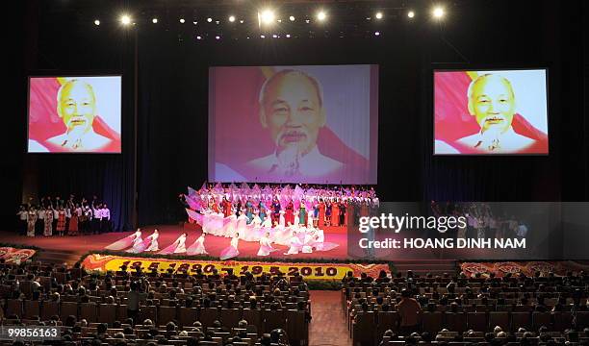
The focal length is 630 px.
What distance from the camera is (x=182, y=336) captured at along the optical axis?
9453 millimetres

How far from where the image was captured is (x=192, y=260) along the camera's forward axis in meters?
20.1

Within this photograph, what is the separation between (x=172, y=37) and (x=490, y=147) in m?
14.8

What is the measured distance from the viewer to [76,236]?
2511 centimetres

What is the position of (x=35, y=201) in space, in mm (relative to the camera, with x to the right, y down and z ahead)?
(-11226, 1229, 27234)

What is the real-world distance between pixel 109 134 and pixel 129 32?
4328mm

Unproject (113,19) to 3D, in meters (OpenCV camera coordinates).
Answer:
(-6.88, -5.82, 23.88)

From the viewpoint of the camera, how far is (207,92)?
30141 mm

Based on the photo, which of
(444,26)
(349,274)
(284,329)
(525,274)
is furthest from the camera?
(444,26)

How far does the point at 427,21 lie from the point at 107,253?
14.6 m

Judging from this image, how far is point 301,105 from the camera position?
2866 centimetres

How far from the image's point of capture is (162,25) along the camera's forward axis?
24016mm

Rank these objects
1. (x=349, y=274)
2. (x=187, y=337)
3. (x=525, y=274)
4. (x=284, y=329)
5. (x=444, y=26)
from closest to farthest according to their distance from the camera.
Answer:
(x=187, y=337)
(x=284, y=329)
(x=349, y=274)
(x=525, y=274)
(x=444, y=26)

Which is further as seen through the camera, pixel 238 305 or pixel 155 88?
pixel 155 88

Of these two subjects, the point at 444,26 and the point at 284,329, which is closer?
the point at 284,329

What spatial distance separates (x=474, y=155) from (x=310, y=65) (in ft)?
29.2

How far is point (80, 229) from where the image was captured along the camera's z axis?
86.8ft

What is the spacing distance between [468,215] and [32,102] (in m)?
18.2

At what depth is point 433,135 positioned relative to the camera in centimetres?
2425

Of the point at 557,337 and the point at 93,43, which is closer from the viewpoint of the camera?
the point at 557,337

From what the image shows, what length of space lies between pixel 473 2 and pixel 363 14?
13.2ft

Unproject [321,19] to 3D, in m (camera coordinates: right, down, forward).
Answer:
(0.98, -5.48, 22.47)

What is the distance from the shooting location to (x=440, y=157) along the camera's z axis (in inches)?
989
